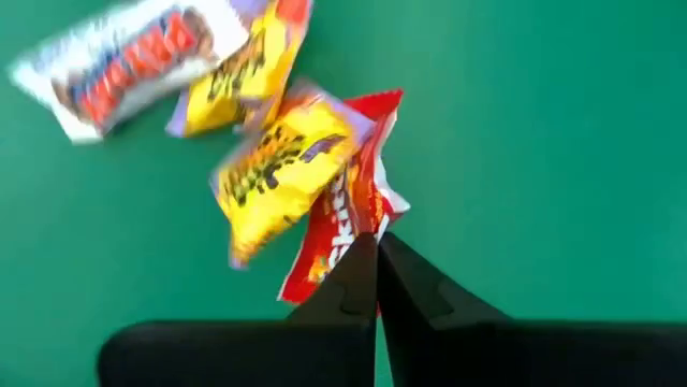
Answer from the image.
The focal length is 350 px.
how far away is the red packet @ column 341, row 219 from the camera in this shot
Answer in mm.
126 millimeters.
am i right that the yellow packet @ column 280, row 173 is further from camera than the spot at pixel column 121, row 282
No.
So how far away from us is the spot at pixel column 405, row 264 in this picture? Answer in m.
0.080 meters.
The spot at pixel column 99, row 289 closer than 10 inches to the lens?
Yes.
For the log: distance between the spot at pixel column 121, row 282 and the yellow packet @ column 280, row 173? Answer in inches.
5.0 inches.
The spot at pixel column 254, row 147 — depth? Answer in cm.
15.7 centimeters.
